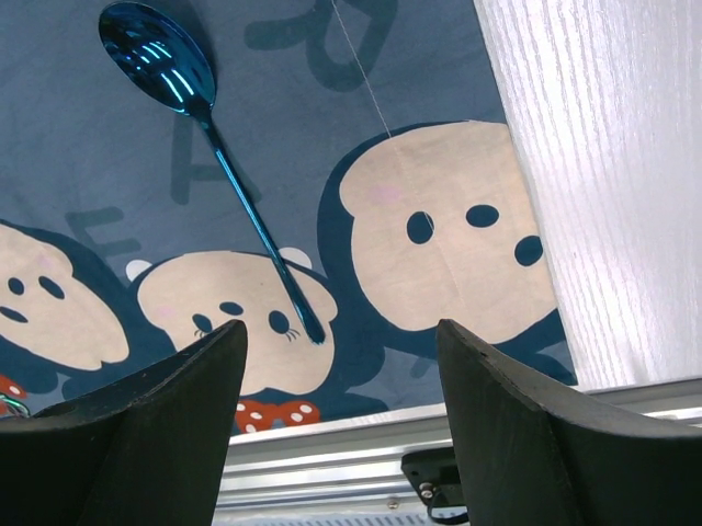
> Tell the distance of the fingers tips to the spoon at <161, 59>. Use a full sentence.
Measured from the fingertips, the spoon at <161, 59> is 13.3 cm away.
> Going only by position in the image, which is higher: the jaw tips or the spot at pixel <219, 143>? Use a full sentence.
In the image, the spot at pixel <219, 143> appears higher than the jaw tips.
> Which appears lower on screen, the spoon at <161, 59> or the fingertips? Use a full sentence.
In the photo, the fingertips appear lower than the spoon at <161, 59>.
